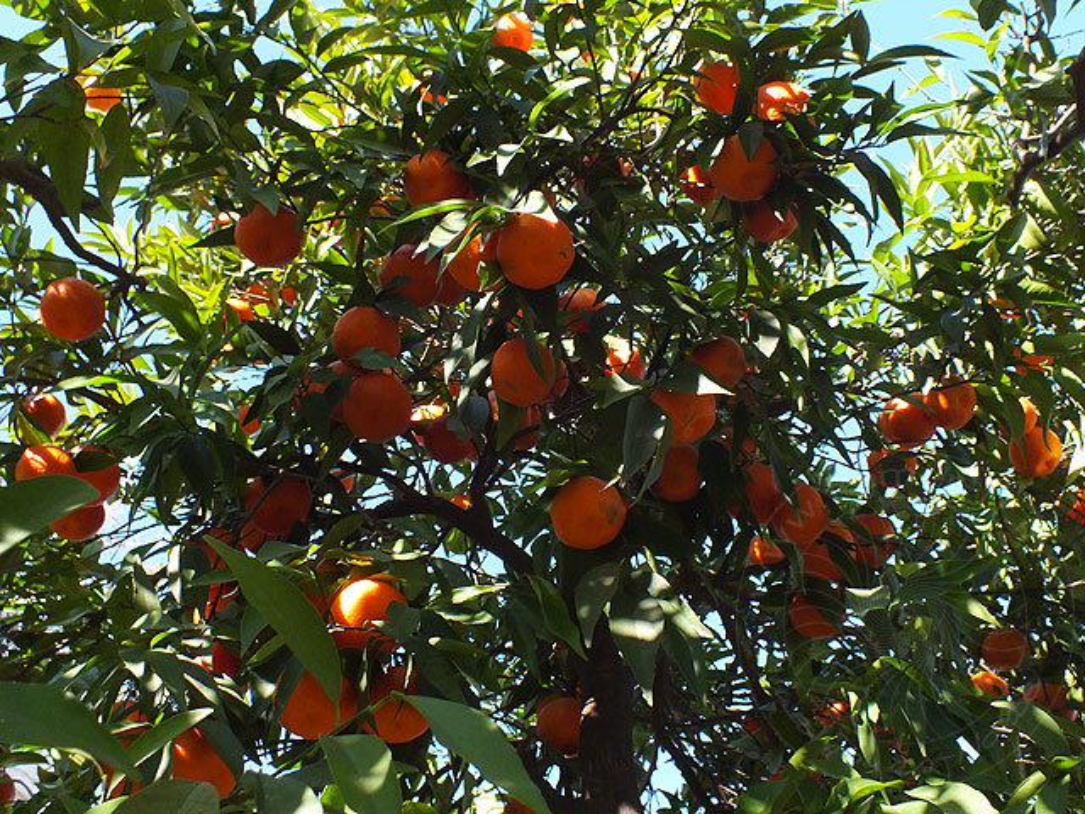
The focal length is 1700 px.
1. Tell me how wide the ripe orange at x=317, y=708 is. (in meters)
0.07
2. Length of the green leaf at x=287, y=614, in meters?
0.12
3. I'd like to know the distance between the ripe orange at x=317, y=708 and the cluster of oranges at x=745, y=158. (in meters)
0.68
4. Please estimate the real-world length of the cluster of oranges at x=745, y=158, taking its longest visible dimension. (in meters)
0.18
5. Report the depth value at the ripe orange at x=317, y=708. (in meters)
1.45
